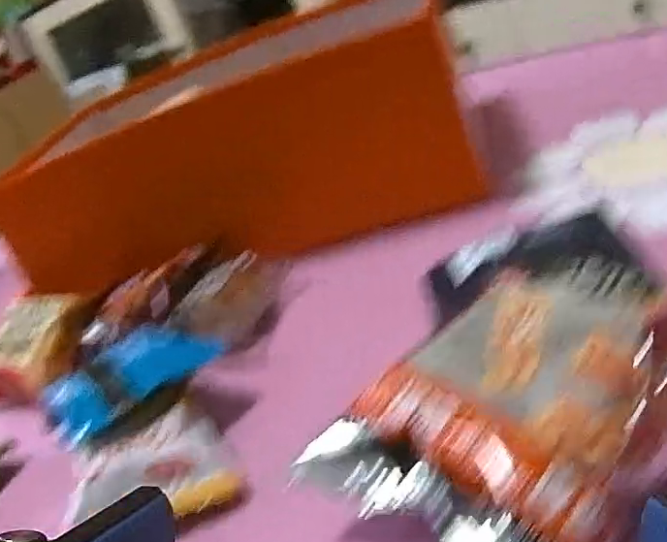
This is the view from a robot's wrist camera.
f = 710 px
1. From where this photo was taken, how far away is the spot at pixel [594, 310]?
a: 18.9 centimetres
b: 36.0 centimetres
c: 9.9 centimetres
a: 18.9 centimetres
2. Given the spot at pixel [626, 320] and the spot at pixel [8, 372], return the one closer to the camera.
a: the spot at pixel [626, 320]
b: the spot at pixel [8, 372]
a: the spot at pixel [626, 320]
3. Calculate the distance from the spot at pixel [8, 372] to the spot at pixel [626, 320].
a: 103.3 centimetres
b: 57.0 centimetres
c: 17.3 centimetres
d: 31.4 centimetres
d: 31.4 centimetres
